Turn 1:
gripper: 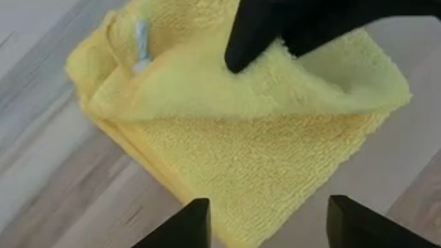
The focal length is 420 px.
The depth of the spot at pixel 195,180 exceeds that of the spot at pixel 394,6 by 79 millimeters.
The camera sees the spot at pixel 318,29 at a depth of 157 millimeters.
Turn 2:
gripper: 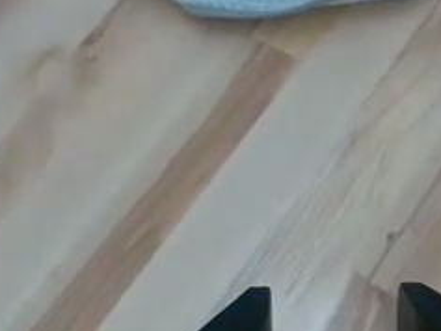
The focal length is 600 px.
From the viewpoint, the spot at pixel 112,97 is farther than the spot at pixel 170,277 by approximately 59 millimeters.
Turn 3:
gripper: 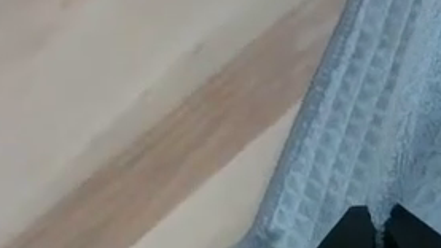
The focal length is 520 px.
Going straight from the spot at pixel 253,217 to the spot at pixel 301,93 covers 51 millimeters.
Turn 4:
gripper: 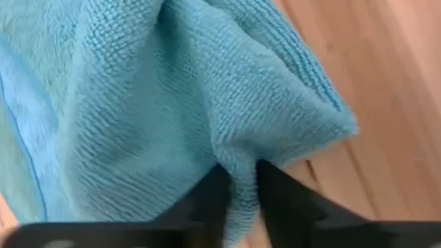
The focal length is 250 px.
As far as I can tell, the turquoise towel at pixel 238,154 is 95 millimeters from the camera.
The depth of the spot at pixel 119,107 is 101 millimeters.
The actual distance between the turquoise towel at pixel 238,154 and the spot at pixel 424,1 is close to 75 millimeters.
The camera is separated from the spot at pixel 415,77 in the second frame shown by 315 millimeters.
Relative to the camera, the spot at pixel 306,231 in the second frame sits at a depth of 296 millimeters.
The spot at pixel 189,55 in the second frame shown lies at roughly 363 millimeters from the camera.
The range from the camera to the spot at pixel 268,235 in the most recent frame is 89 millimeters.
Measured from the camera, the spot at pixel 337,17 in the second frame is 345 millimeters away.
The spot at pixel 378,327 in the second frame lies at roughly 266 millimeters from the camera.
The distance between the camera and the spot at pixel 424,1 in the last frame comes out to 76 millimeters.
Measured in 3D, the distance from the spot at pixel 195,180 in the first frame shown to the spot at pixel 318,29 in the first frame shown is 109 millimeters.
